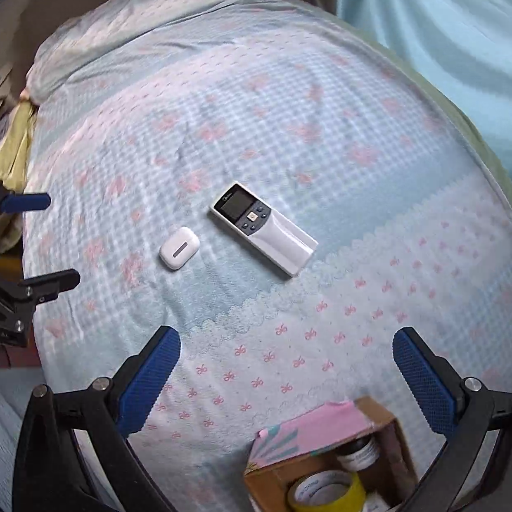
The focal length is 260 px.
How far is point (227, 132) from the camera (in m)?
0.358
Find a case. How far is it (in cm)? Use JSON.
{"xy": [179, 248], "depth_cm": 32.3}
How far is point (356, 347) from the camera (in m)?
0.294
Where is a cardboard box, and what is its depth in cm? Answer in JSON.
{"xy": [325, 421], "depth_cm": 23.5}
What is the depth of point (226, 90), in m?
0.376
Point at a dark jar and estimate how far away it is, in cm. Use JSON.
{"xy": [359, 452], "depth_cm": 22.8}
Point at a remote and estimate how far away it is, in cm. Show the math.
Location: (264, 228)
Edge pixels: (223, 193), (307, 262)
Size in pixels = √((307 - 223)² + (262 - 193)²) = 109 px
Physical size ≈ 14.2 cm
Depth = focal length · physical size / size in pixels = 260 · 14.2 / 109 = 33.9 cm
